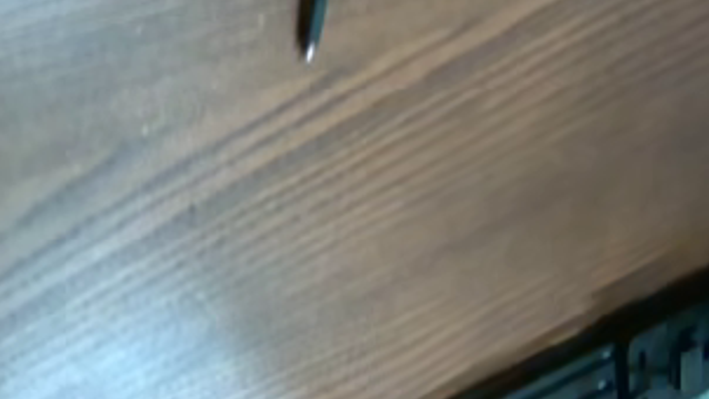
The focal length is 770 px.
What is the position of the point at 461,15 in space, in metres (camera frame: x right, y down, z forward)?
(0.049, -0.088, 0.381)

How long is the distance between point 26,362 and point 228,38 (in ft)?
0.547

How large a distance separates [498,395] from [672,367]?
12.0 cm

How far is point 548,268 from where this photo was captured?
0.460 meters

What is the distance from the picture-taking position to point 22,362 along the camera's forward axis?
0.314 m

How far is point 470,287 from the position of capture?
0.435m

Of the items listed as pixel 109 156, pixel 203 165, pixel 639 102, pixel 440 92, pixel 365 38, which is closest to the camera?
pixel 109 156

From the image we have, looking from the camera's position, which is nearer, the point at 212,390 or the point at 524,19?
the point at 212,390

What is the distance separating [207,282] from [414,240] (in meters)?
0.113

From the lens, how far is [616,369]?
19.16 inches

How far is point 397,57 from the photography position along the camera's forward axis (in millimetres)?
370

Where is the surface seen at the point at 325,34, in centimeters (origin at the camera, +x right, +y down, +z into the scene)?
(-1.4, -7.4, 34.7)

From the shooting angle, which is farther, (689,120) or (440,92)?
(689,120)

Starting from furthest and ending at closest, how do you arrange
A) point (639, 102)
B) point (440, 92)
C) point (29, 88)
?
point (639, 102)
point (440, 92)
point (29, 88)

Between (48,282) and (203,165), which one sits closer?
(48,282)

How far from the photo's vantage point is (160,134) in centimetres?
31.9

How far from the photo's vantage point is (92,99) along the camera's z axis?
300mm

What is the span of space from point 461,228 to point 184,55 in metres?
0.180

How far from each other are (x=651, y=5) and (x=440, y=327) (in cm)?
20.6

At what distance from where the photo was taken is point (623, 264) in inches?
19.34

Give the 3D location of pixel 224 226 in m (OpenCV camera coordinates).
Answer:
(-0.061, 0.012, 0.347)

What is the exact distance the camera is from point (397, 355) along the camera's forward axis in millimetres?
423

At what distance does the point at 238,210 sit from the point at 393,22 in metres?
0.113
